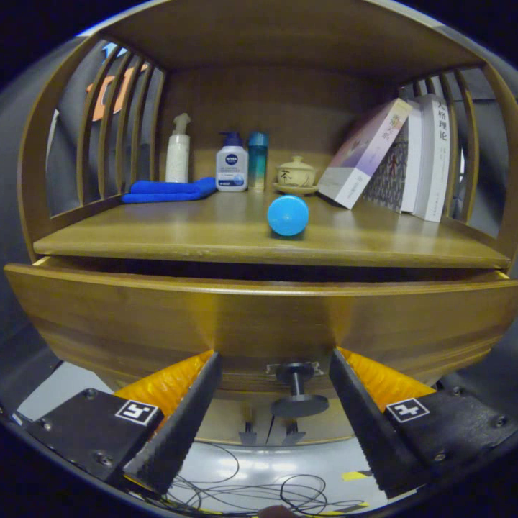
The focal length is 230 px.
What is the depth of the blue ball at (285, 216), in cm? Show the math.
Real size ≈ 3.0 cm
Edge pixels: (267, 216), (309, 216)
Size in pixels = 309 − 267 = 42 px
Depth = focal length × real size ÷ size in pixels = 230 × 3.0 ÷ 42 = 16.4 cm
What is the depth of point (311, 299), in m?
0.12
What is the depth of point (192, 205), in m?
0.28
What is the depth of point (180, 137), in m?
0.35
